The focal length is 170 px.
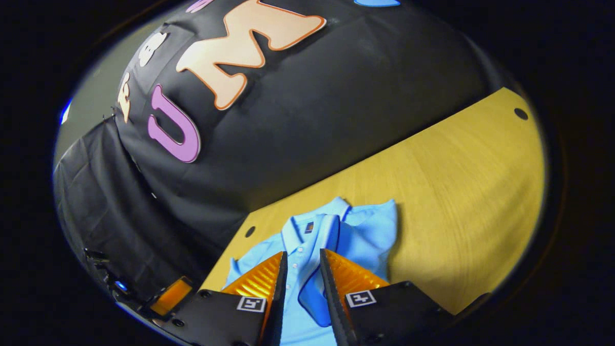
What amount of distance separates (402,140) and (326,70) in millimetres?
244

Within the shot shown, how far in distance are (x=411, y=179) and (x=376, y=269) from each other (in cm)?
17.9

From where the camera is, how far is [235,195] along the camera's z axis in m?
0.533

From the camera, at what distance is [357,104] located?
0.308 m

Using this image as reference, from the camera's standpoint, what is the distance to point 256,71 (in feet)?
0.953

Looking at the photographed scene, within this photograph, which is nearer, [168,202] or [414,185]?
[414,185]

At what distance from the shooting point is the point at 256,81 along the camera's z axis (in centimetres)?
30.6

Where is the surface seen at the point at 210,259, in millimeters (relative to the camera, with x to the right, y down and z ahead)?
(-544, 551, 690)

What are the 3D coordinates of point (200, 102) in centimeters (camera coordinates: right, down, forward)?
(-29.2, -22.8, 34.6)

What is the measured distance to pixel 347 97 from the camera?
30.3 centimetres

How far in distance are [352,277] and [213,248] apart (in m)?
0.977

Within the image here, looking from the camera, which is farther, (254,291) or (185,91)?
(185,91)

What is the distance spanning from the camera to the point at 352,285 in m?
0.078

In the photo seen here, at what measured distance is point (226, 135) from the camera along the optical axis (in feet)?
1.317

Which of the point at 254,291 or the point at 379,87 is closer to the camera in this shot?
the point at 254,291

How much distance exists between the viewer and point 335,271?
9.8cm

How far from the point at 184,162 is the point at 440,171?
716 millimetres
